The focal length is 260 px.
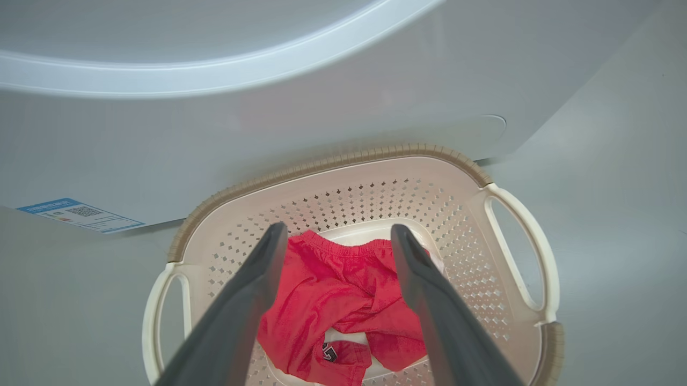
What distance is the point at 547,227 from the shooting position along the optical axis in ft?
1.310
